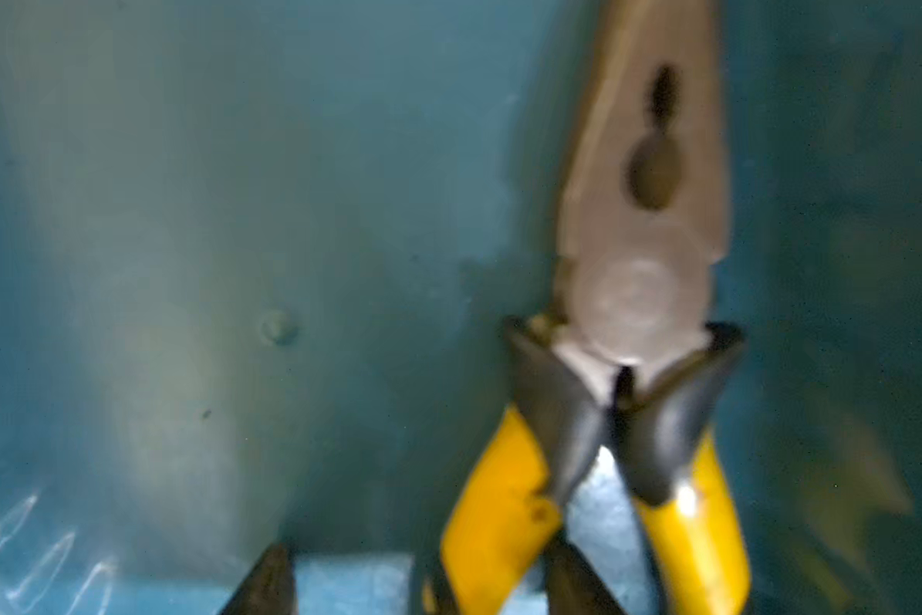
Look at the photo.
[request] Could you work out how far sideways the hand must move to line up with the yellow-handled pliers?
a: left by 0.031 metres
b: right by 0.031 metres
[reply] b
[request] In the robot's wrist image, does the tool tip move up or down to aim at the yellow-handled pliers?
a: up
b: down
[reply] a
